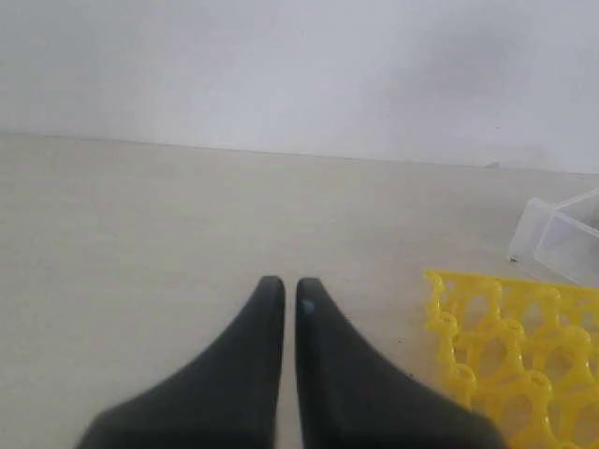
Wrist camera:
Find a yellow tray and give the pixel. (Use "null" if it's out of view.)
(510, 351)
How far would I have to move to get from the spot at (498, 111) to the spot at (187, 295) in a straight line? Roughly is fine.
That's roughly 53 cm.
